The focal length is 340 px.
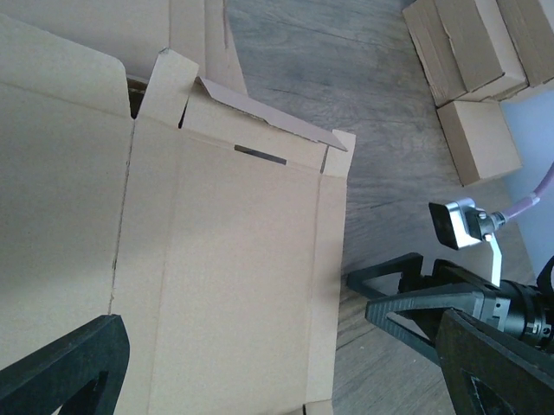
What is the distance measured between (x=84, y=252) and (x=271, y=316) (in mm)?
137

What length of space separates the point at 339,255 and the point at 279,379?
11.4 cm

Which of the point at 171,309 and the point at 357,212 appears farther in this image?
the point at 357,212

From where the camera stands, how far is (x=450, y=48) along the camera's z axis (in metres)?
0.535

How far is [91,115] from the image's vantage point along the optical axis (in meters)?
0.185

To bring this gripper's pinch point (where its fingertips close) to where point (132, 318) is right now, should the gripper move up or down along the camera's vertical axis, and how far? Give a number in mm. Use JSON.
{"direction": "down", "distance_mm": 30}

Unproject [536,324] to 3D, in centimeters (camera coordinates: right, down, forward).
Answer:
(19.9, 8.9, 26.1)

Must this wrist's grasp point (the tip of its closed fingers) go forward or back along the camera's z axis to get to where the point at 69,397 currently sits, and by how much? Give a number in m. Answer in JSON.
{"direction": "back", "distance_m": 0.023}

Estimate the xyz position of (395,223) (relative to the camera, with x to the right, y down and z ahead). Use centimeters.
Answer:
(14.1, 1.6, 41.7)

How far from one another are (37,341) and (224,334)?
0.108m

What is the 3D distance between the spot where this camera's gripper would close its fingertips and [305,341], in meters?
0.205

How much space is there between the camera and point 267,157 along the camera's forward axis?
26.4cm

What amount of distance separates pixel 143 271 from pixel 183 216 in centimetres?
4.2

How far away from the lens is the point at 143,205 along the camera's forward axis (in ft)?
0.679

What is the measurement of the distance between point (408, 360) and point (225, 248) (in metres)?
0.261

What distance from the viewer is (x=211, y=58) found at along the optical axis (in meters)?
0.278

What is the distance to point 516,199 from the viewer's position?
0.685 m

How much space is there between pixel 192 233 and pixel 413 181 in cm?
34.4

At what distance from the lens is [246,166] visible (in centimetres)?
25.0

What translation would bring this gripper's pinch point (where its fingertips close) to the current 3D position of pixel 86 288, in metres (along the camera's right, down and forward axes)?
(-0.110, 0.009, 0.094)

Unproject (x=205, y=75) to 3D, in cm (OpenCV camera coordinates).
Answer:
(-6.0, -10.7, 26.8)

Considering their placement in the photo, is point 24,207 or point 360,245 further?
point 360,245

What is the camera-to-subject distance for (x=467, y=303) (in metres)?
0.243

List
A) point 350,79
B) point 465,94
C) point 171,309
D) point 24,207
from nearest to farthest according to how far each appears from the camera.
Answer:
point 24,207 < point 171,309 < point 350,79 < point 465,94

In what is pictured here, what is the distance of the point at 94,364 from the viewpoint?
0.079 m

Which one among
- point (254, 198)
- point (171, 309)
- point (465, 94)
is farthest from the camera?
point (465, 94)

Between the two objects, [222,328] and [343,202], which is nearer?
[222,328]
